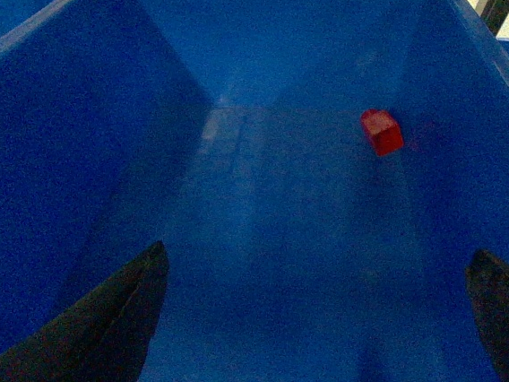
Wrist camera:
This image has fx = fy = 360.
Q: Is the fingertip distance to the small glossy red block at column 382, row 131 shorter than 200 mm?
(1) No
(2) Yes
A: 1
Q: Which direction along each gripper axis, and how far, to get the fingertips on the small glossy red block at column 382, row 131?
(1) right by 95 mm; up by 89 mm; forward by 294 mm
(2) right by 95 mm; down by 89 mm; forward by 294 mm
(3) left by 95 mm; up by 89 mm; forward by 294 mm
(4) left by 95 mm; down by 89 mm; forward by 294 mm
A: 2
